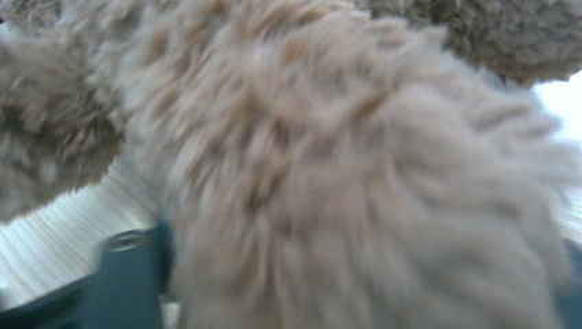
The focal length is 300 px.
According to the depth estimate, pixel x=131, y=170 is 16.4 centimeters from the camera.
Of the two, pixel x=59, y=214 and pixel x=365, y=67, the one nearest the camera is pixel x=365, y=67.
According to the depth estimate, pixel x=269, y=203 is 6.2 centimeters from the camera.
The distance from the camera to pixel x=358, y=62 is 7.0 centimeters.
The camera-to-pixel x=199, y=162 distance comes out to 6.9 centimeters.
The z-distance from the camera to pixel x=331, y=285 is 5.5 centimeters.
